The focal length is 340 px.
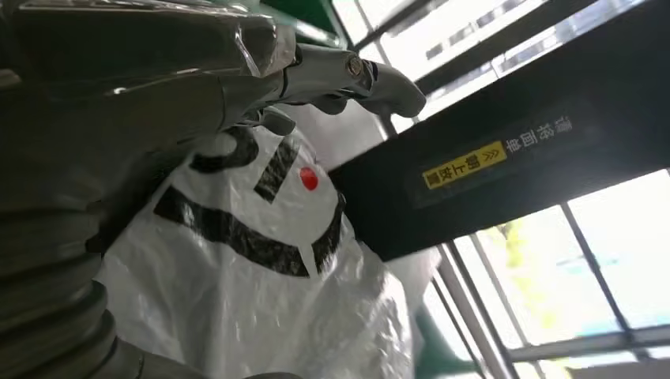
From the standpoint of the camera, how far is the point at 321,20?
58.1cm
